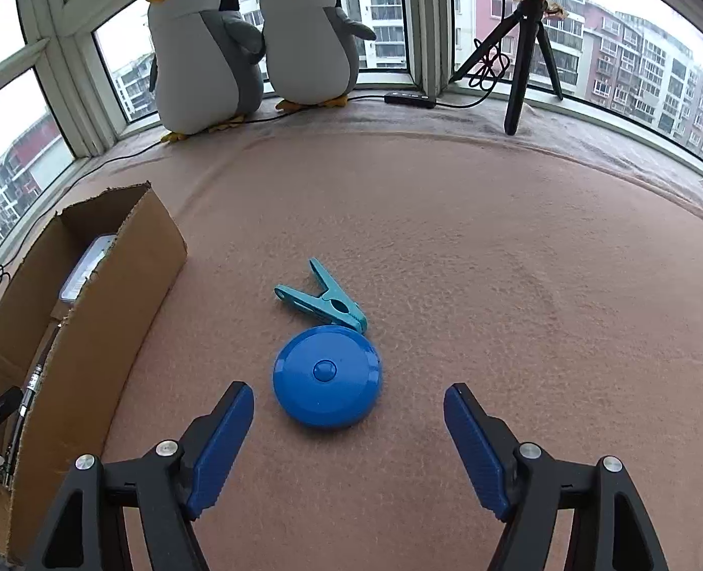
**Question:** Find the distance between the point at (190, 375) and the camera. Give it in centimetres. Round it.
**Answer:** 15

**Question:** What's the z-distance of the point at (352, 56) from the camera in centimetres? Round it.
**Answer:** 33

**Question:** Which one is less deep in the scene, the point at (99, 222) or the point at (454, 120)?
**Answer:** point at (99, 222)

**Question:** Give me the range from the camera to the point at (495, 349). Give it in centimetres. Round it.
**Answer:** 14

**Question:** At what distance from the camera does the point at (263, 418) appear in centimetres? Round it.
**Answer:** 13

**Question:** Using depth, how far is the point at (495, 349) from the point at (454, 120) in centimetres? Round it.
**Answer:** 29

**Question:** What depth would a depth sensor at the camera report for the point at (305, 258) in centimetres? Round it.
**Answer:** 20

